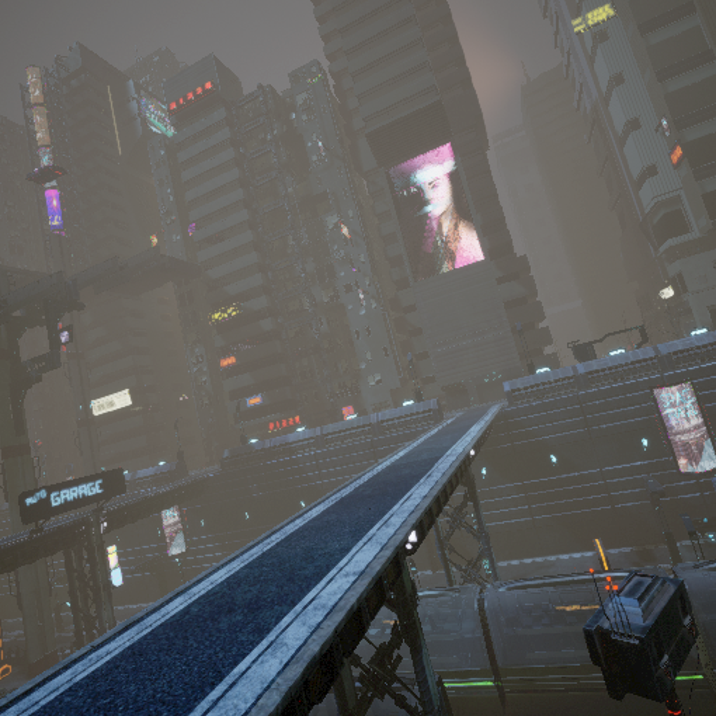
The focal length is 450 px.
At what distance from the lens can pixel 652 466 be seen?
33435 millimetres

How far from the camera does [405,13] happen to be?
49.3 metres

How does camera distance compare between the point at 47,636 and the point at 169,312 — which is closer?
the point at 47,636

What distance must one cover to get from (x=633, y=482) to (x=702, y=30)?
49265 millimetres

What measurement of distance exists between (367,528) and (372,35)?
57502 millimetres

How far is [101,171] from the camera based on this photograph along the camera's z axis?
7305 cm

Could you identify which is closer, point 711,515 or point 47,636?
point 711,515

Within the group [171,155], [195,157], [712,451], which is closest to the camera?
[712,451]

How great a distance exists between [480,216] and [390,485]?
43.7 m

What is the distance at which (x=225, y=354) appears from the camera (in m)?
59.9

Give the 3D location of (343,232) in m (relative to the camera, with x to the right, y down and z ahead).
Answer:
(-1.83, -16.10, 56.61)

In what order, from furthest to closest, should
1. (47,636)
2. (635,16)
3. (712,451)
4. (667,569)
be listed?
(635,16) > (47,636) > (712,451) > (667,569)

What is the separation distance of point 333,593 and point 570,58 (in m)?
85.2

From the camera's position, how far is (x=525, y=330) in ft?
165

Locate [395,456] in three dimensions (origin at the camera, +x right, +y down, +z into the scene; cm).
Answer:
(194, 505, 2337)

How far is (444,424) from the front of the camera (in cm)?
3529

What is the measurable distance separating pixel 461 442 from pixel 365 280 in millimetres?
36341

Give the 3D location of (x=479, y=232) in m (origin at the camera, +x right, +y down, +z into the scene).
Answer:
(13.54, -14.04, 49.01)

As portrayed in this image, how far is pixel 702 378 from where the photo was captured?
106 ft

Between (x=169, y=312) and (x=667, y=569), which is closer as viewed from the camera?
(x=667, y=569)

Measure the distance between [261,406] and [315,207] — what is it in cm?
2734

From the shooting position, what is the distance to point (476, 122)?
53712 millimetres

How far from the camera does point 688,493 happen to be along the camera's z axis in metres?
32.6
